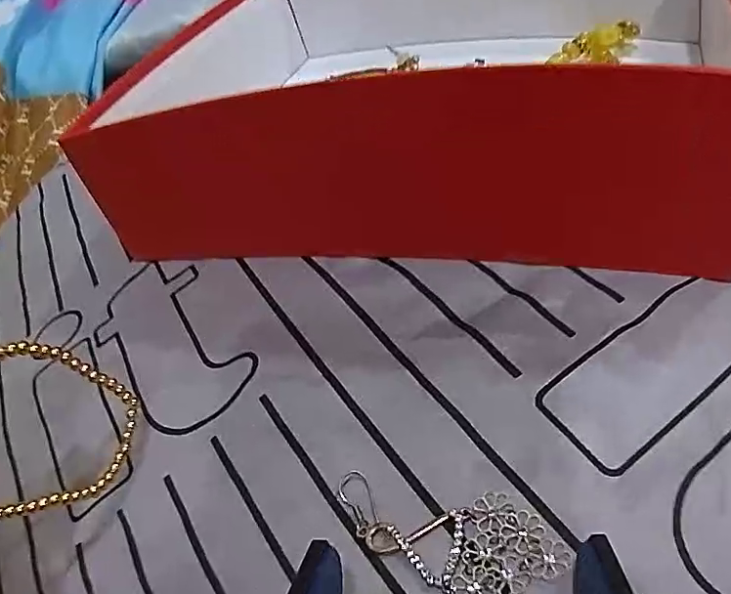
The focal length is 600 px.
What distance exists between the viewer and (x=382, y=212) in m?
0.180

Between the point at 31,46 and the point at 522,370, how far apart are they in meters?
0.528

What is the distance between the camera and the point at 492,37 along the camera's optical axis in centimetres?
30.0

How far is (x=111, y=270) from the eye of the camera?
0.248 m

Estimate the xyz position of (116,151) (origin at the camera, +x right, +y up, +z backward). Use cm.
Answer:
(-8.7, 5.3, -19.6)

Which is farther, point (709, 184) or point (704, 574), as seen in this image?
point (709, 184)

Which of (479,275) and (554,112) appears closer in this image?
(554,112)

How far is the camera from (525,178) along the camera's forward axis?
0.152 meters

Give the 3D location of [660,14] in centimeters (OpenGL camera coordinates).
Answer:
(13.7, 14.8, -25.3)

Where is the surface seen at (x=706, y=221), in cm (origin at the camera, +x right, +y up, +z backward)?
(8.7, 2.3, -13.9)

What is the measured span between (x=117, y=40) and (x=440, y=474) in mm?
452

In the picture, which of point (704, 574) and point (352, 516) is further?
point (352, 516)

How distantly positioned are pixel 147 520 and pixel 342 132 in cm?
11.9

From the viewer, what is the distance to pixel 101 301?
0.768 feet

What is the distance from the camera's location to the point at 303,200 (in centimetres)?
18.7

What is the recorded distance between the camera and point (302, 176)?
0.179 metres

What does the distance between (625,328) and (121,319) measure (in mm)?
177

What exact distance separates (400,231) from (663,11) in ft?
0.635

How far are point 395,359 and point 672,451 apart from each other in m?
0.077

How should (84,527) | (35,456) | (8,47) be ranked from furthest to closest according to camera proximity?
(8,47) → (35,456) → (84,527)

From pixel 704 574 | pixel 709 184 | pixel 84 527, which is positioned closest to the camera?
pixel 704 574

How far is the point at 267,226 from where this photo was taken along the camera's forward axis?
20.2 cm

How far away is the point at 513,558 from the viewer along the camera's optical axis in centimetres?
11.9
